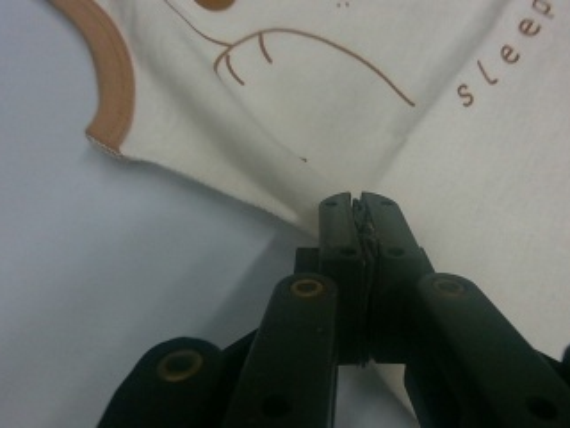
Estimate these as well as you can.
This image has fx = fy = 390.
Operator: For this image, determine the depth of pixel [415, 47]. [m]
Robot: Close to 0.143 m.
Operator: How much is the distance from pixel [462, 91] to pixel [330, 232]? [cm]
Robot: I'd say 8.6 cm.
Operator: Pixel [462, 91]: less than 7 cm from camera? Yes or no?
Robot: no
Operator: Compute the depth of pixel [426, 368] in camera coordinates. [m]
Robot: 0.067 m, roughly.
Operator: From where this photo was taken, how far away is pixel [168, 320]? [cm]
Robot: 11.8 cm from the camera.
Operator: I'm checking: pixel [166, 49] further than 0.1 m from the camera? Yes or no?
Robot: yes
